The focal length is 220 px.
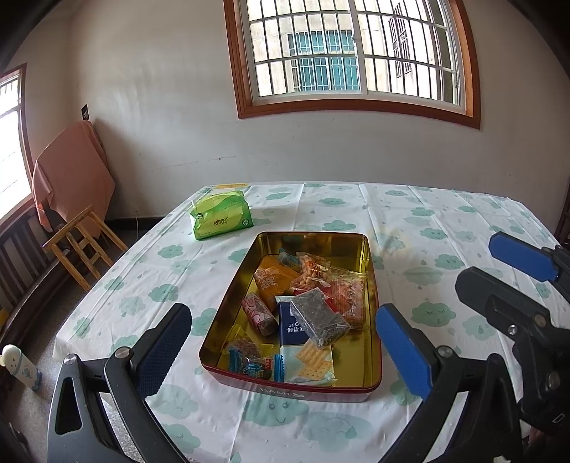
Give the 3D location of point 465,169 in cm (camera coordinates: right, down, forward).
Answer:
(116.9, -46.7, 99.3)

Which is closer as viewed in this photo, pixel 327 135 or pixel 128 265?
pixel 128 265

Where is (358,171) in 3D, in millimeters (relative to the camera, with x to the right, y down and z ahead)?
(447, -423, 1220)

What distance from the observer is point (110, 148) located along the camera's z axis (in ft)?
4.913

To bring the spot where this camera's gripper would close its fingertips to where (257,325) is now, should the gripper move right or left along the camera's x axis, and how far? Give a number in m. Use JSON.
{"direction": "left", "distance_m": 0.030}

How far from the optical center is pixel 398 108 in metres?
0.947

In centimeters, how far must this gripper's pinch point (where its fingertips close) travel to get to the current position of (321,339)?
9.4

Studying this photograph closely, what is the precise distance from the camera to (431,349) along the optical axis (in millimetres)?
65

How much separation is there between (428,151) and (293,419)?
1411 millimetres

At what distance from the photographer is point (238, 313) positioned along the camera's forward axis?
28.4cm

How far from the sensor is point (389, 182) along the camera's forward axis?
1.199 metres

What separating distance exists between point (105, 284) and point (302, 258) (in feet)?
1.414

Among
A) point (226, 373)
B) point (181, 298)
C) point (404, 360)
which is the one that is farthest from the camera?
point (181, 298)

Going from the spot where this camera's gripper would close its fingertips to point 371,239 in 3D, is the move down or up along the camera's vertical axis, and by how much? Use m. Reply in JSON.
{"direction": "up", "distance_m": 0.041}

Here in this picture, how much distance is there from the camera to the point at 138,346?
0.067 m

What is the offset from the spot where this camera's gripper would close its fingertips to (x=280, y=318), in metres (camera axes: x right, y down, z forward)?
(-0.003, 0.054, 0.114)

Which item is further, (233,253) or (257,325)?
(233,253)

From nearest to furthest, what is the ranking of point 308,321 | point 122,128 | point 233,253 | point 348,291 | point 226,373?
point 226,373, point 308,321, point 348,291, point 233,253, point 122,128

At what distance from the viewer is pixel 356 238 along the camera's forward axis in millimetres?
332

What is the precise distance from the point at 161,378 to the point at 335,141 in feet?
4.309

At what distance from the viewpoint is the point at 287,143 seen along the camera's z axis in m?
1.233

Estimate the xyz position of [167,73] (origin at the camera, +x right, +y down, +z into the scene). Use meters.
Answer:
(-0.835, -1.215, 1.056)

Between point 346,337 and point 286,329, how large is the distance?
75mm

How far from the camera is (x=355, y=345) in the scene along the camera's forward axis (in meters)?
0.230

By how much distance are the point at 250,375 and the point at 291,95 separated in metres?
1.444

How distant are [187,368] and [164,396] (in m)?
0.051
